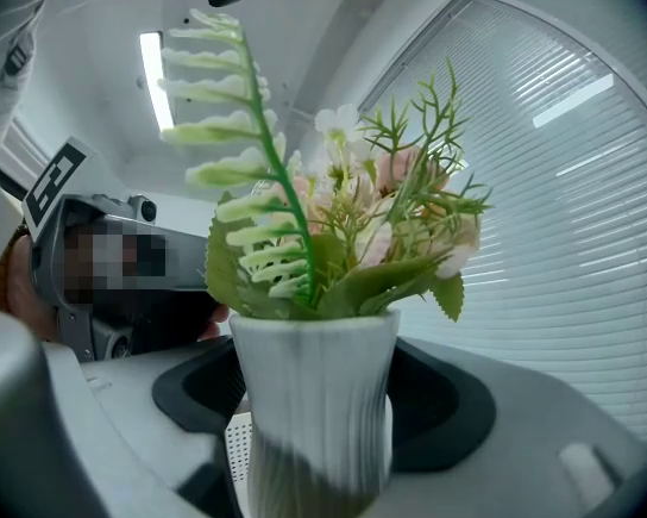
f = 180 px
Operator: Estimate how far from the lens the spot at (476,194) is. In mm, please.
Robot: 381 mm, roughly.
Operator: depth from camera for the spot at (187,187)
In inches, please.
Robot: It's 92.3 in away.
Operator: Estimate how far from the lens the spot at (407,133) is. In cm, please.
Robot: It's 61.3 cm away.
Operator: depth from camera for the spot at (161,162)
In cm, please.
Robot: Around 217.3 cm.
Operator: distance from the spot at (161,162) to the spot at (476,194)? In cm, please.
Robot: Straight line: 393.7 cm.
